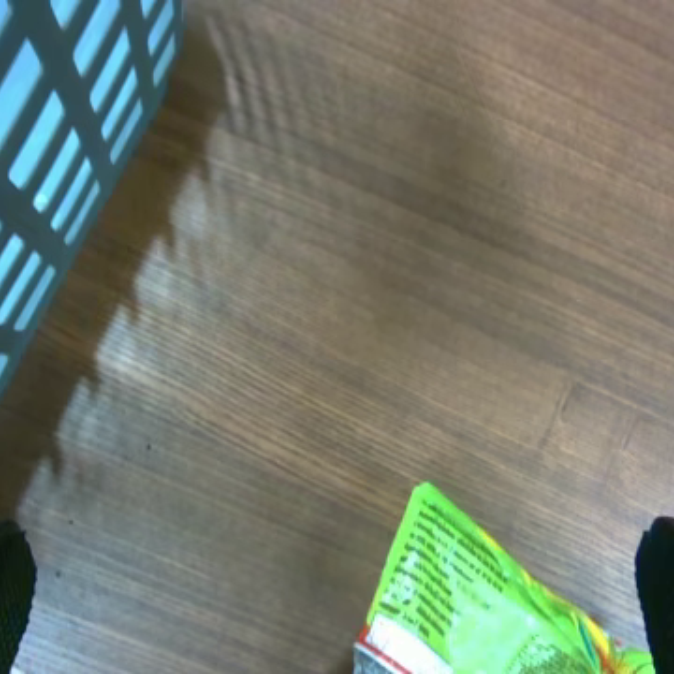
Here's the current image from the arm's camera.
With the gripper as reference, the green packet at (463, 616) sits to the right.
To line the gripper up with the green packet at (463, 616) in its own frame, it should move 5 cm to the right and 14 cm down.
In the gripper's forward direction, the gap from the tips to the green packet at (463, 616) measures 10 cm.
